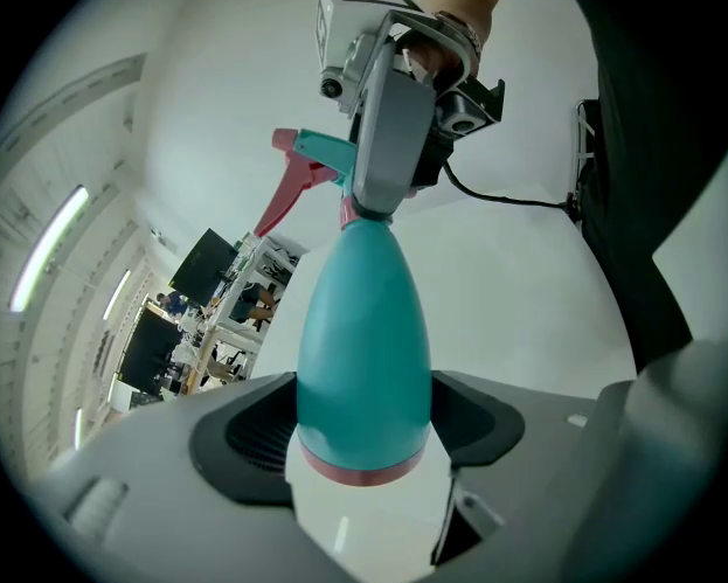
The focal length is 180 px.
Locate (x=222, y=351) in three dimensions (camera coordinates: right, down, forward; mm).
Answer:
(-2385, 1024, 2436)

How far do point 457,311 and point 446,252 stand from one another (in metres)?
0.13

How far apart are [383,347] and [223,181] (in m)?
1.81

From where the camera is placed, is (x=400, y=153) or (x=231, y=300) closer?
(x=400, y=153)

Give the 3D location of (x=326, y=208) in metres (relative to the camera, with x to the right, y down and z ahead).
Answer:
(-0.285, -0.633, 1.251)

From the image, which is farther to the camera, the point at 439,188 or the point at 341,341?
the point at 439,188

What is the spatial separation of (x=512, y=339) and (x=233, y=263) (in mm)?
1845

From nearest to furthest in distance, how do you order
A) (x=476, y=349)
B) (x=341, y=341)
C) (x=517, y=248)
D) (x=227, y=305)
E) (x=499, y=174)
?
(x=341, y=341), (x=476, y=349), (x=517, y=248), (x=499, y=174), (x=227, y=305)

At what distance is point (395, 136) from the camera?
0.201 ft

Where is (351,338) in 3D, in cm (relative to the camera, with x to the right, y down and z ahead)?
(-0.5, 1.7, 6.4)

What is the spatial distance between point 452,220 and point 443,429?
0.41m

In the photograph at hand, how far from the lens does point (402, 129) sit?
0.195 ft

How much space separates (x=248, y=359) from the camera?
1.95 meters

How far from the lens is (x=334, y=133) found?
0.78m

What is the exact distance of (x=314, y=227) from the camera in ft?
4.71

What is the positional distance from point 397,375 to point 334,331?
29mm

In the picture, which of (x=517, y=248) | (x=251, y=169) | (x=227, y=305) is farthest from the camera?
(x=227, y=305)

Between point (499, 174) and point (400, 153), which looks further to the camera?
point (499, 174)

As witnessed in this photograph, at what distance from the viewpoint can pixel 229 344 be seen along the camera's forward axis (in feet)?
3.94

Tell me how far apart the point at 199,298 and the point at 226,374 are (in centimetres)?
97.1

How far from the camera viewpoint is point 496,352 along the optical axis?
0.20m

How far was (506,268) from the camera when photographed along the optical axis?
0.24m

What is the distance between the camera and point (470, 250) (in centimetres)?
29.9
